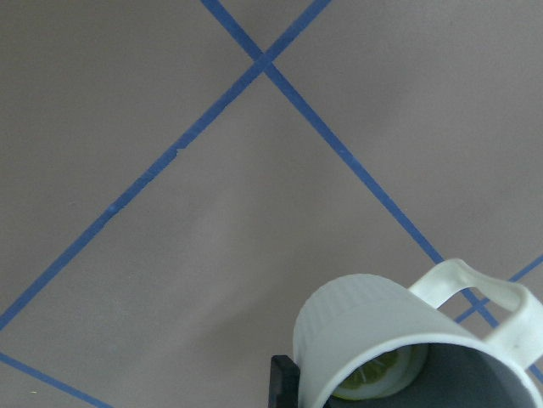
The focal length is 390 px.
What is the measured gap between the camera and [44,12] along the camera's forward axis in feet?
0.922

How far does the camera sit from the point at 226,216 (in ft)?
1.229

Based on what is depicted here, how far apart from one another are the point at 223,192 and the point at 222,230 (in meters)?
0.040

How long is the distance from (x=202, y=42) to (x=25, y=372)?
15.09 inches

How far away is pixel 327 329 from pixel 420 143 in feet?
0.863

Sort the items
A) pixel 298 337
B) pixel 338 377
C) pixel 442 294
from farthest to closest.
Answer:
pixel 442 294 > pixel 298 337 > pixel 338 377

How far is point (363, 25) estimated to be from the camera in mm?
320

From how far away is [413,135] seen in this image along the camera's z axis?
369 millimetres

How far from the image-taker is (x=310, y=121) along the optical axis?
348 millimetres

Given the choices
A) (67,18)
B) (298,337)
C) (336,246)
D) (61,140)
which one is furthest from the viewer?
(336,246)

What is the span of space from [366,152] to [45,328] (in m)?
0.362

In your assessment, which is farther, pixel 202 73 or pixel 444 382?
pixel 202 73

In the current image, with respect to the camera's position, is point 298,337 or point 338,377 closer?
point 338,377

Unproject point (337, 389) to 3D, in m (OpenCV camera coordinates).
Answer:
(0.033, 0.094, 0.202)

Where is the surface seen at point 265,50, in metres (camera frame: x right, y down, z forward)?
(-0.005, -0.125, 0.316)

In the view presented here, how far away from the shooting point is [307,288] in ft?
1.405

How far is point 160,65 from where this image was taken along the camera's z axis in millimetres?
309

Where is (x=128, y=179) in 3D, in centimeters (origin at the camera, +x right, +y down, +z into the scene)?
(-12.5, -2.3, 34.4)

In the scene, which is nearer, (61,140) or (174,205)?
(61,140)

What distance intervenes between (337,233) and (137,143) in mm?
210

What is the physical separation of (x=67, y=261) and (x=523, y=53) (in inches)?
17.95

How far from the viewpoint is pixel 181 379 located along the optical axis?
1.496ft

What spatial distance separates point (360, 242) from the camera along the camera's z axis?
413 millimetres
